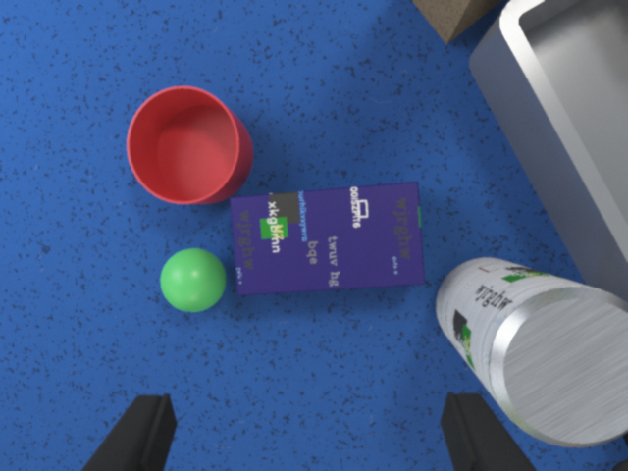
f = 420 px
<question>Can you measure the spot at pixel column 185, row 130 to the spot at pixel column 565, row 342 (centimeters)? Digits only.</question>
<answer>25.8</answer>
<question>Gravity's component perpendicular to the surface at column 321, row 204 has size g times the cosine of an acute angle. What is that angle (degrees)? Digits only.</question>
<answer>0</answer>
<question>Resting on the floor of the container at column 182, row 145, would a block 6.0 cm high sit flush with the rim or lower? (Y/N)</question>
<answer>N.</answer>
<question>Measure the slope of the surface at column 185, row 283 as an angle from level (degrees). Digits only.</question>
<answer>9</answer>
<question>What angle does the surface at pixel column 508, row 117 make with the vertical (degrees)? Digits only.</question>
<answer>0</answer>
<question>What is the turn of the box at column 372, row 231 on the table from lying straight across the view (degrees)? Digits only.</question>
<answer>5</answer>
